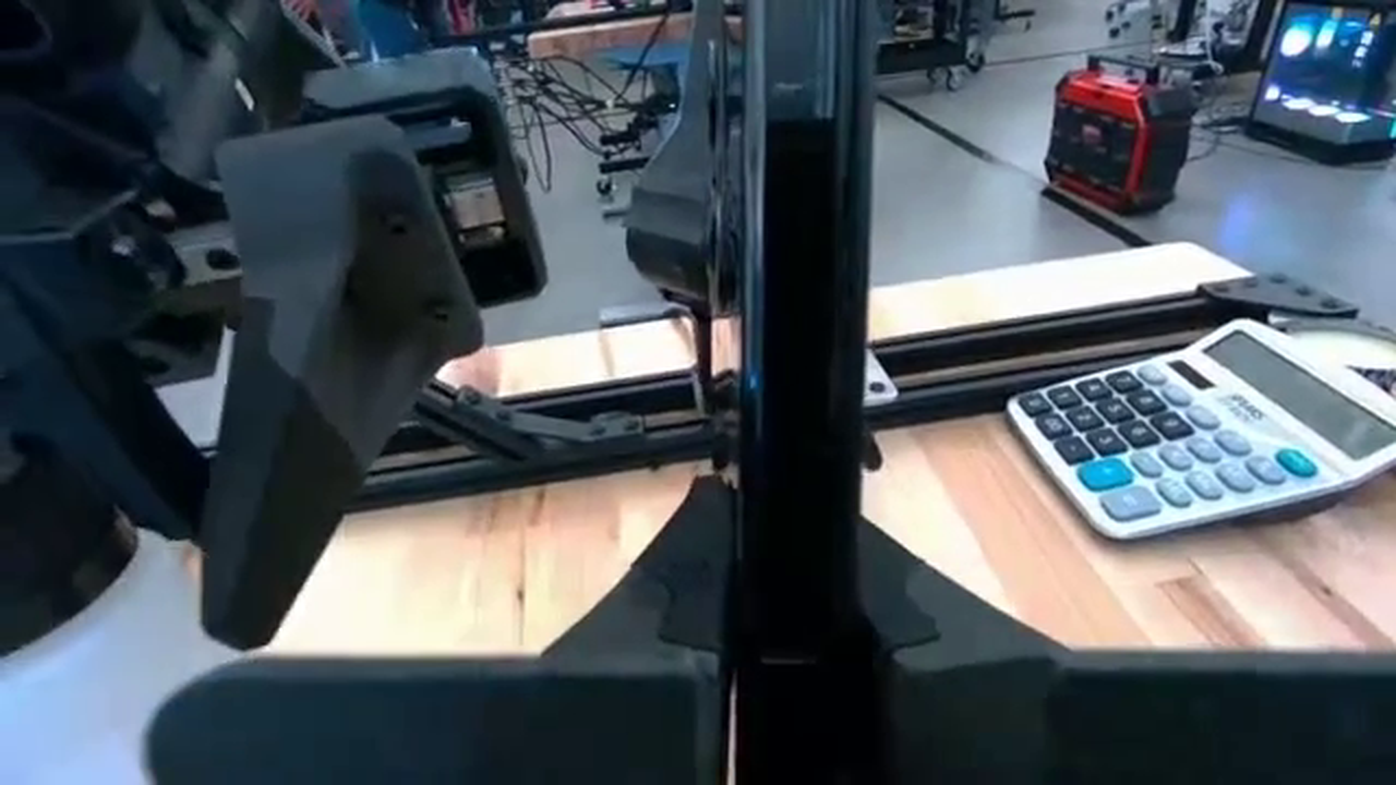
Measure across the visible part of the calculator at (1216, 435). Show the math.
Actual size ≈ 14.7 cm
Opposite edges: (1060, 488), (1368, 384)
Size in pixels = √((1368 - 1060)² + (488 - 384)²) = 325 px
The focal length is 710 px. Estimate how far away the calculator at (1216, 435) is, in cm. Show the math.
Distance = focal length × actual size / size in pixels = 710 × 14.7 / 325 = 32.1 cm
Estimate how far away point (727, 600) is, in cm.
6.8
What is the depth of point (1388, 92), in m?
2.36
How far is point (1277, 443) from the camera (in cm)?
33.2
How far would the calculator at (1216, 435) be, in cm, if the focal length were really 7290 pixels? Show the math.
Distance = focal length × actual size / size in pixels = 7290 × 14.7 / 325 = 329.7 cm
